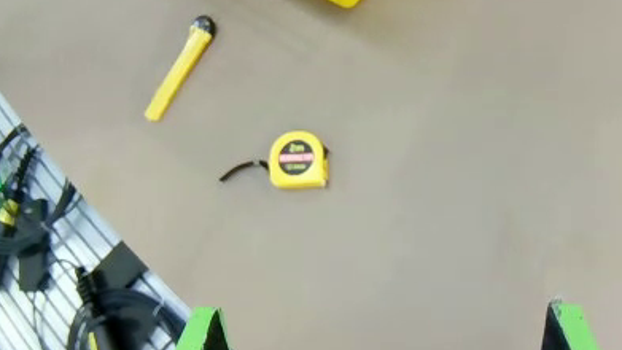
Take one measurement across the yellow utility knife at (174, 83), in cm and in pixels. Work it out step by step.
Actual size ≈ 13.9 cm
Endpoints: (155, 120), (208, 18)
Apparent size = √((208 − 155)² + (120 − 18)²) = 115 px
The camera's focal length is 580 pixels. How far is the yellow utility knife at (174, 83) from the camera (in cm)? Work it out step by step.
Depth = focal length × actual size ÷ apparent size = 580 × 13.9 ÷ 115 = 70.1 cm
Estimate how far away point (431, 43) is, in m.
0.622
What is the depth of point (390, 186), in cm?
58.2
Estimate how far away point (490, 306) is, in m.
0.526
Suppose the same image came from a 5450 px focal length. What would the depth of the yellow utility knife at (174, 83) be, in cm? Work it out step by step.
Depth = focal length × actual size ÷ apparent size = 5450 × 13.9 ÷ 115 = 658.7 cm
